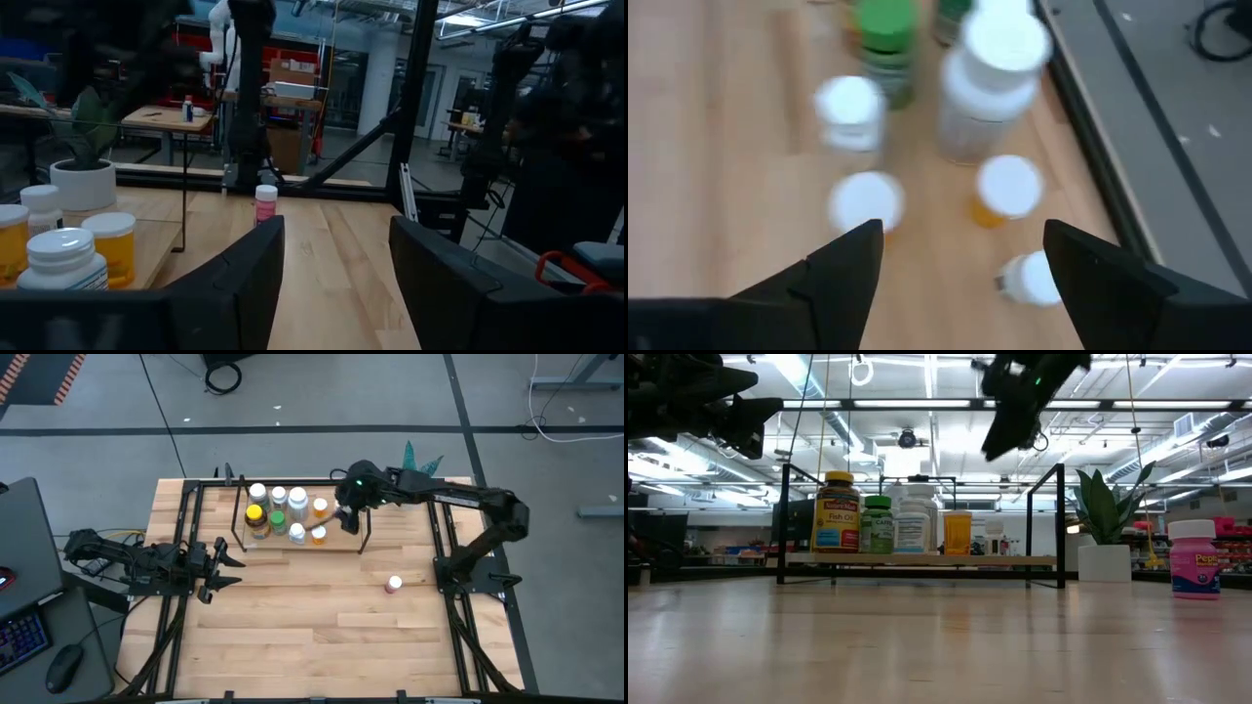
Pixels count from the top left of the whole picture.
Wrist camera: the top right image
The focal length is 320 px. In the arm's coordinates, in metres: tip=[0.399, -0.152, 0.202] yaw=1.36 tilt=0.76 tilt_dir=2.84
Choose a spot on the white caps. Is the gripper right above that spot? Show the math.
White caps: at (1008, 184)
Where the gripper would land: (932, 276)
Gap right in the picture ≈ 0.046 m
Gap up in the picture ≈ 0.054 m
Picture right, in the arm's axes = (cos(yaw), sin(yaw)) = (cos(1.36), sin(1.36)) = (0.209, 0.978)
Picture up, in the arm's axes = (-sin(yaw), cos(yaw)) = (-0.978, 0.209)
Move = gap right * picture right + gap up * picture up = 0.046 * (0.209, 0.978) + 0.054 * (-0.978, 0.209) = (-0.043, 0.056) m
New position = tip + move = (0.399, -0.152) + (-0.043, 0.056) = (0.356, -0.096) m
Length of the move = sqrt((-0.043)^2 + 0.056^2) = 0.071 m
Lined up (within 0.02 m)? 0.071 >= 0.02, so no
